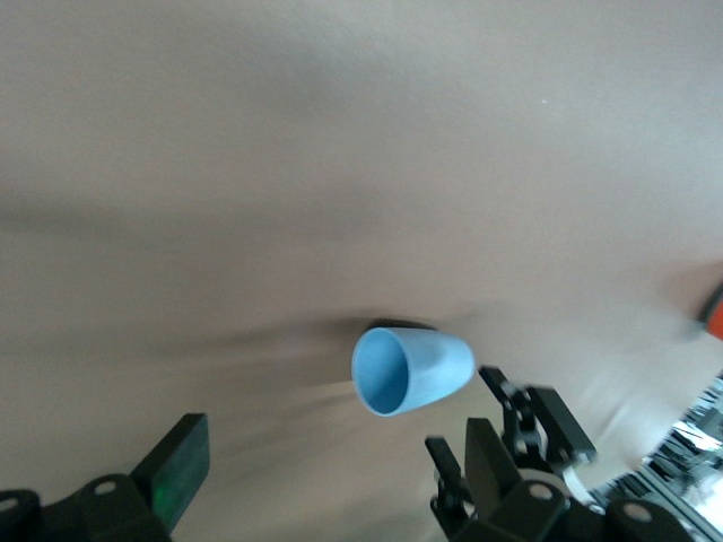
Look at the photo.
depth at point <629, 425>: 108.4 centimetres
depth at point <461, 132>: 34.1 centimetres
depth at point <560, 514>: 9.9 centimetres
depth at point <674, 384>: 109.4 centimetres
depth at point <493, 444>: 13.0 centimetres
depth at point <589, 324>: 65.1 centimetres
